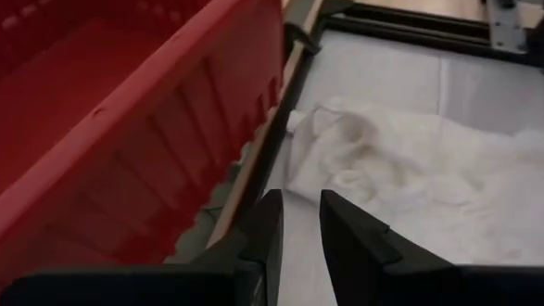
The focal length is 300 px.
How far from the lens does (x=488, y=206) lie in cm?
36.7

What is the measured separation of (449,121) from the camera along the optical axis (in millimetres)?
434

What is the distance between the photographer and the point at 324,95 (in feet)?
1.541

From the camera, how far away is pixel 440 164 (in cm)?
39.8

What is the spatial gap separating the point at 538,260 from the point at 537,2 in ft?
1.600

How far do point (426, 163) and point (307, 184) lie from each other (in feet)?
0.545

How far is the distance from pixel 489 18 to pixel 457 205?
36.5cm

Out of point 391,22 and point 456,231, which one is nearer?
point 456,231

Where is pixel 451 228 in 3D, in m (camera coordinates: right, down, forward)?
(0.218, 0.092, 0.355)

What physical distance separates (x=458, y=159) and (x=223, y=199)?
32.1 cm

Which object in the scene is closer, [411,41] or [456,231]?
[456,231]

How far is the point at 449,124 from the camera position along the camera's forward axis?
0.431m

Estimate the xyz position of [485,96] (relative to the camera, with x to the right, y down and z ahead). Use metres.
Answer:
(0.335, -0.088, 0.455)

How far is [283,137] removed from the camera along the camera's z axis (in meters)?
0.422

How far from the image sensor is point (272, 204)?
90 mm

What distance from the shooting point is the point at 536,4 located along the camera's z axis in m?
0.530
